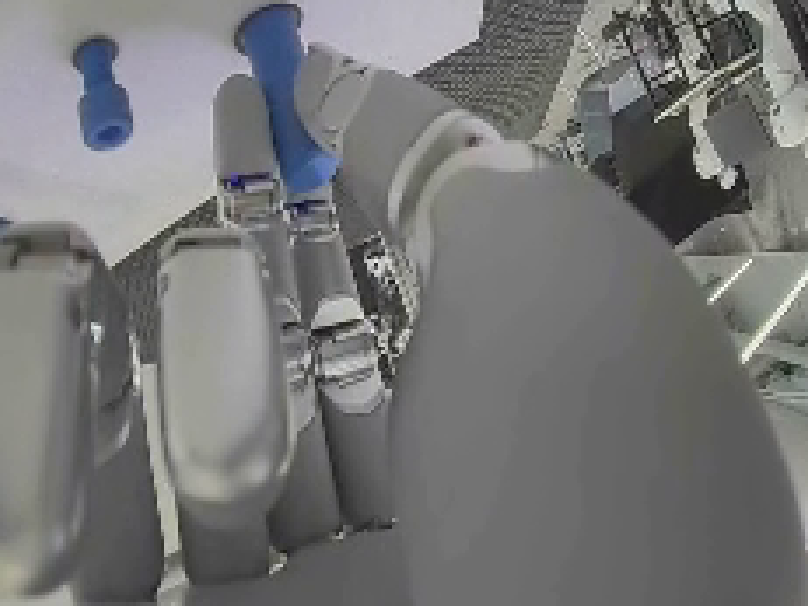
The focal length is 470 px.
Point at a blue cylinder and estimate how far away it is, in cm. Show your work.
Pixel: (106, 110)
Edge pixels: (96, 40), (109, 148)
Span in pixels = √((109 - 96)² + (148 - 40)²) = 109 px
Physical span ≈ 2.2 cm
Depth = focal length · physical span / span in pixels = 470 · 2.2 / 109 = 9.5 cm
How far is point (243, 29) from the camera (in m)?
0.124
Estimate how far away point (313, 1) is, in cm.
13.7
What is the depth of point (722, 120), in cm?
173.9
